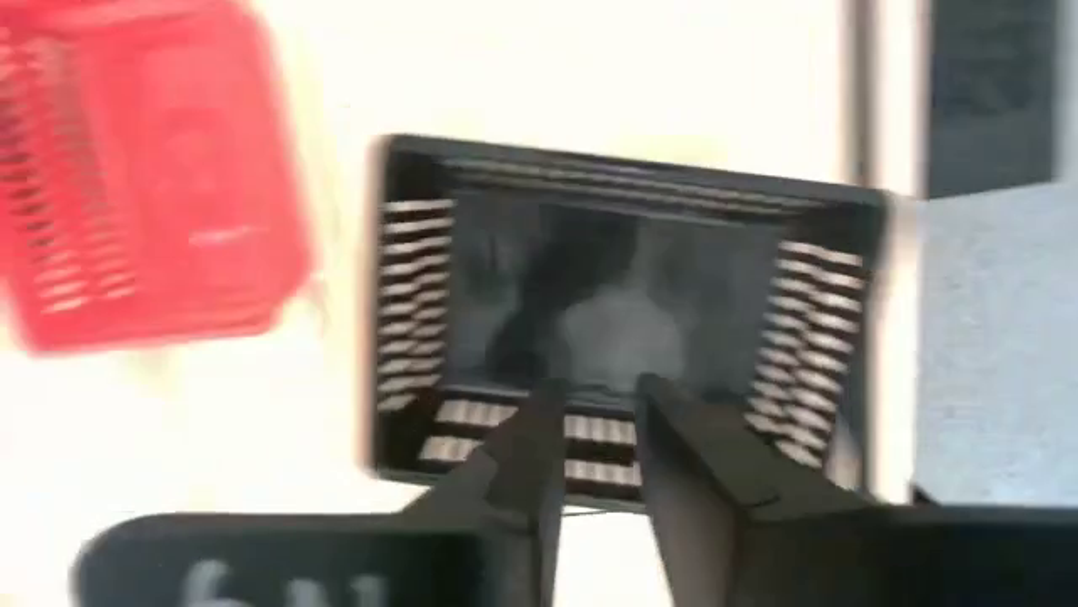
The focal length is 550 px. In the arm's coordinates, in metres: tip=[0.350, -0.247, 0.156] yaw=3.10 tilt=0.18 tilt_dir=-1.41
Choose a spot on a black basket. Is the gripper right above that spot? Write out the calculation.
Black basket: pixel (615, 304)
Spot straight below the gripper: (582, 289)
Gap right in the image ≈ 0.016 m
Gap up in the image ≈ -0.006 m
Image right, in the arm's axes = (cos(yaw), sin(yaw)) = (cos(3.10), sin(3.10)) = (-0.999, 0.042)
Image up, in the arm's axes = (-sin(yaw), cos(yaw)) = (-0.042, -0.999)
Move = gap right * image right + gap up * image up = 0.016 * (-0.999, 0.042) + (-0.006) * (-0.042, -0.999) = (-0.016, 0.007) m
Goal = tip + move = (0.350, -0.247) + (-0.016, 0.007) = (0.334, -0.240) m
Distance to move = sqrt((-0.016)^2 + 0.007^2) = 0.017 m
Lined up (within 0.02 m)? 0.017 < 0.02, so yes
